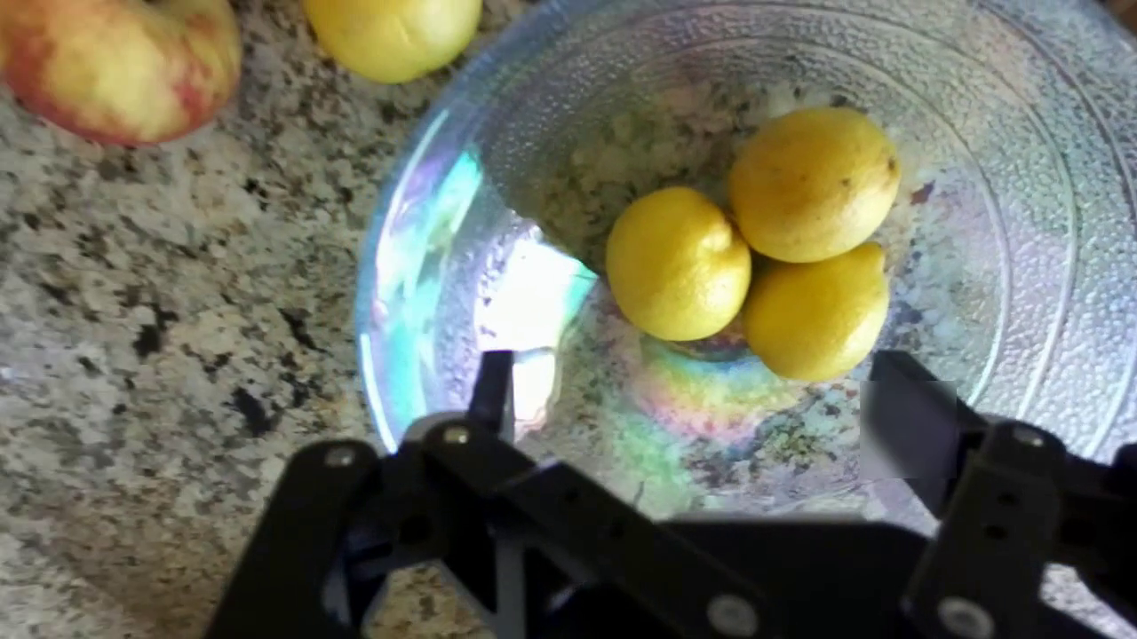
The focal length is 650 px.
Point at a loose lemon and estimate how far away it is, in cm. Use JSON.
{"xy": [396, 35], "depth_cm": 23.8}
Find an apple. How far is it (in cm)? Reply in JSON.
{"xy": [124, 67], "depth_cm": 22.5}
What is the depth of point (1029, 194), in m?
0.246
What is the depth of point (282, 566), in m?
0.084
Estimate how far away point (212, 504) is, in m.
0.407
